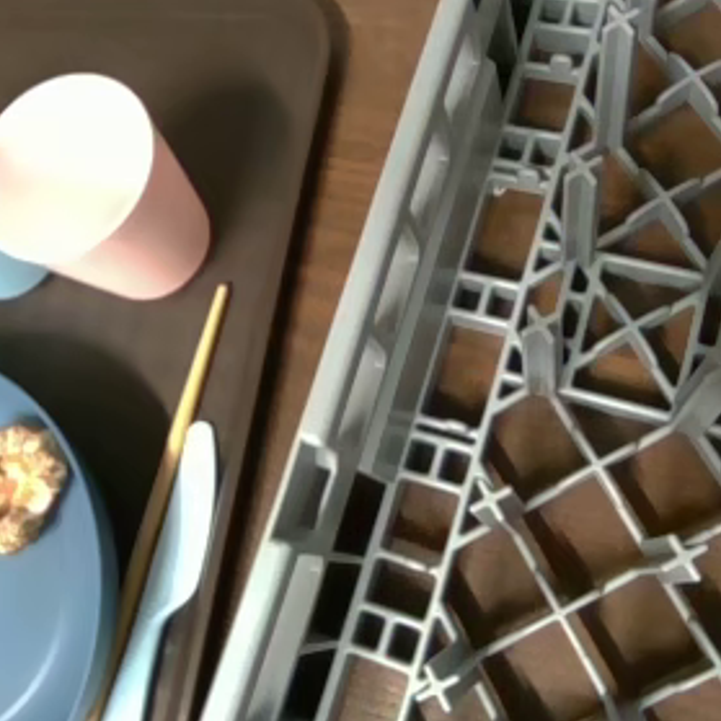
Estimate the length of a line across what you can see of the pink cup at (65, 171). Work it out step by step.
True size ~ 9.5 cm
Endpoints: (19, 96), (143, 299)
Apparent size = sqrt((143 - 19)**2 + (299 - 96)**2) = 238 px
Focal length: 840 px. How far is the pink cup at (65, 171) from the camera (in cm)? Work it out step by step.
Distance = focal length * true size / apparent size = 840 * 9.5 / 238 = 33.5 cm
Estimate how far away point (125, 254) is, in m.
0.33
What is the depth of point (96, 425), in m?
0.38
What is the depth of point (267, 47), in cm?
40.9
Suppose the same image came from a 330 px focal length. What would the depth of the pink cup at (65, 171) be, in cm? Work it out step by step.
Distance = focal length * true size / apparent size = 330 * 9.5 / 238 = 13.2 cm
